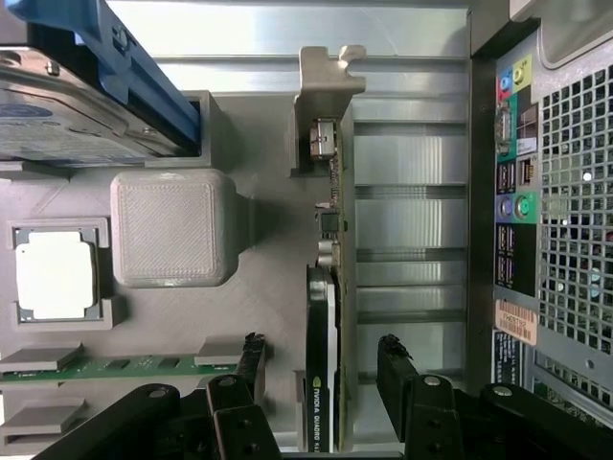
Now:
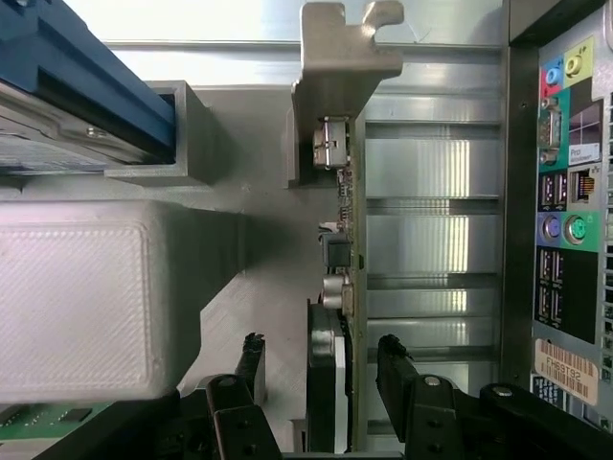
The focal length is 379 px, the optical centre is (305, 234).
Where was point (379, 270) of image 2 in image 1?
[367, 246]
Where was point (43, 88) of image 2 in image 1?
[129, 102]
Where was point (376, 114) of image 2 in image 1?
[363, 115]
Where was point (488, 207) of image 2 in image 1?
[457, 192]
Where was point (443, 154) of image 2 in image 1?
[420, 148]
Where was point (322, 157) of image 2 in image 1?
[316, 149]
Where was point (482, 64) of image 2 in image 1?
[450, 73]
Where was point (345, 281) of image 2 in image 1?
[334, 241]
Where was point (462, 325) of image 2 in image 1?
[437, 292]
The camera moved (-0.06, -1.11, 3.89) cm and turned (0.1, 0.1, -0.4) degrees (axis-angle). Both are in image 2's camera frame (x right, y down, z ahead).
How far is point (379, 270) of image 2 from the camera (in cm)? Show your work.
Same point in image 1: (367, 246)
Lens distortion: small
Without the rotation = (367, 246) rotated by (-0.1, -0.1, 0.4) degrees = (366, 247)
Parallax in y = 247 - 270 = -23 px
Pixels from centre = 247 - 234 = 13 px
Depth = (focal length × move down - pixels from centre × move ahead) / parallax = (379 × (-1.11) - 13 × 3.89) / (-23) = (-420.69 - 50.57) / (-23) = -471.26 / (-23) = 20.5 cm
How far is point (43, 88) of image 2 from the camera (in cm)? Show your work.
Same point in image 1: (129, 102)
Lens distortion: small
Without the rotation = (129, 102) rotated by (-0.1, -0.1, 0.4) degrees = (129, 101)
Parallax in x = 129 - 43 = 86 px
Pixels from centre = 129 - 305 = -176 px
Depth = (focal length × move right - pixels from centre × move ahead) / parallax = (379 × (-0.06) - (-176) × 3.89) / 86 = (-22.74 - (-684.64)) / 86 = 661.9 / 86 = 7.7 cm
